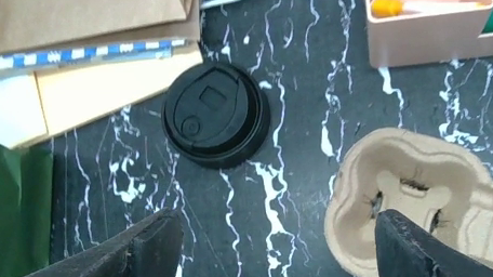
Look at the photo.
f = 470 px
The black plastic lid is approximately 3.5 inches in width.
